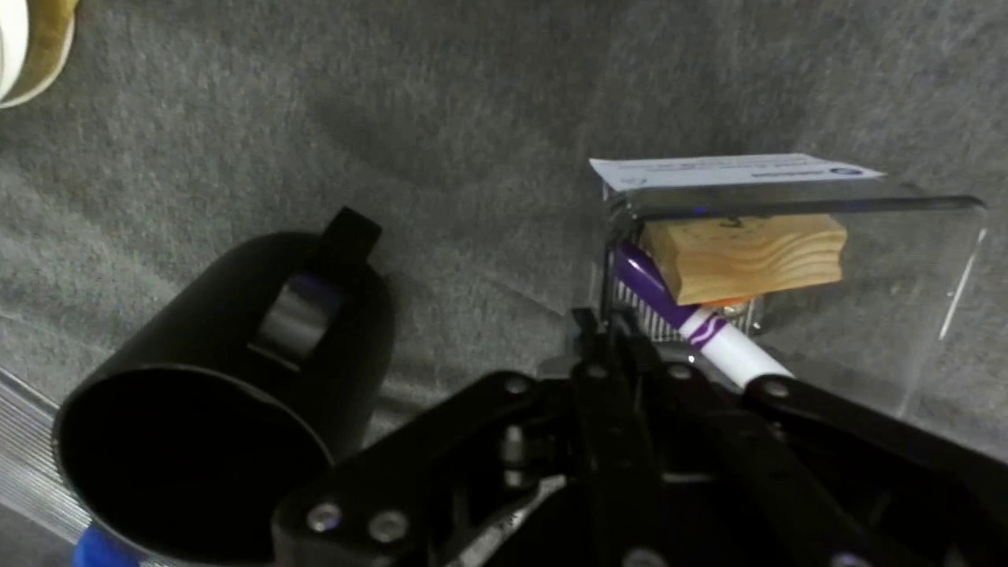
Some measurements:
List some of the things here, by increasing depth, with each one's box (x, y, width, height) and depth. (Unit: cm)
black mug: [53, 209, 341, 356]; 16.1 cm
clear plastic container: [583, 179, 403, 239]; 26.1 cm
clear ribbed plastic tray: [0, 367, 91, 176]; 32.3 cm

